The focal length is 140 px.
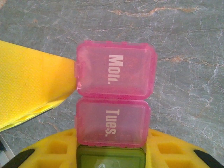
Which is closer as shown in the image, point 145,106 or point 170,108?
point 145,106

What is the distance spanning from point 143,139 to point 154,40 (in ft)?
0.744

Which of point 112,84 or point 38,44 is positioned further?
point 38,44

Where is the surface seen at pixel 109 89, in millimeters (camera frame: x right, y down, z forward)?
(-2, 3, 70)

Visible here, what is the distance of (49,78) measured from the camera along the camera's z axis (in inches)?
3.02

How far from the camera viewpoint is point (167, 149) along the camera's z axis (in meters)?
0.072

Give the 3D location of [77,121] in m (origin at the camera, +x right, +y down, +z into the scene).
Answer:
(-0.019, 0.021, 0.074)

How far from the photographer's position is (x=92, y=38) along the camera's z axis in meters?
0.305

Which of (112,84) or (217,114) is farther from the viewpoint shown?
(217,114)

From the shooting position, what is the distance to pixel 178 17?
257 mm

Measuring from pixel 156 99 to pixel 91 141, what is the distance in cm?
18.4

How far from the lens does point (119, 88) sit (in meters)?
0.070

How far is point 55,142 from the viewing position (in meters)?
0.070

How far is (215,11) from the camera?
9.42 inches

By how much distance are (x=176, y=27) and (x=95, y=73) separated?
24.6 centimetres

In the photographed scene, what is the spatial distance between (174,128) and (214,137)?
0.183 feet

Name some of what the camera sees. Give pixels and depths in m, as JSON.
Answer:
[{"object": "containers", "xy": [114, 105], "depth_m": 0.071}, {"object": "dark green box", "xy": [111, 157], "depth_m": 0.075}, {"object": "grey stone-patterned table", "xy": [189, 41], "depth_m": 0.241}]

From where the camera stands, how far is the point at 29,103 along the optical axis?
74 millimetres
